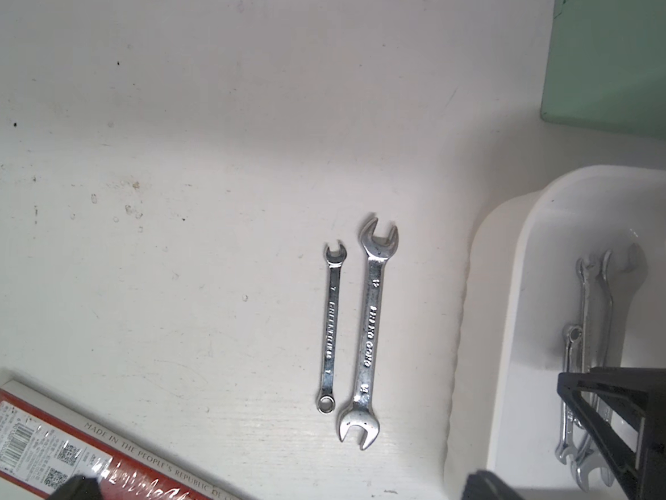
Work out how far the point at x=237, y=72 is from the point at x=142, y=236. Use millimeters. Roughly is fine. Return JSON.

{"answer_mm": 117}

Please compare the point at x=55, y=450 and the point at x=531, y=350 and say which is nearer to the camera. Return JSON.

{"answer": "point at x=55, y=450"}

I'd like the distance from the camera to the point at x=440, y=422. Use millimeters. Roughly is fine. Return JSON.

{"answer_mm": 286}

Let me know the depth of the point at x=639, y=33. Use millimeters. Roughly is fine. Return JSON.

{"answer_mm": 228}

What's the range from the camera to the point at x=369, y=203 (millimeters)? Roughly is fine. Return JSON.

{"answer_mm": 269}

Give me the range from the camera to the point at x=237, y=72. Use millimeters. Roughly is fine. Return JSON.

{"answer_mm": 247}

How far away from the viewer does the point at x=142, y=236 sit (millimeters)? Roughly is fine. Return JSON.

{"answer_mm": 236}

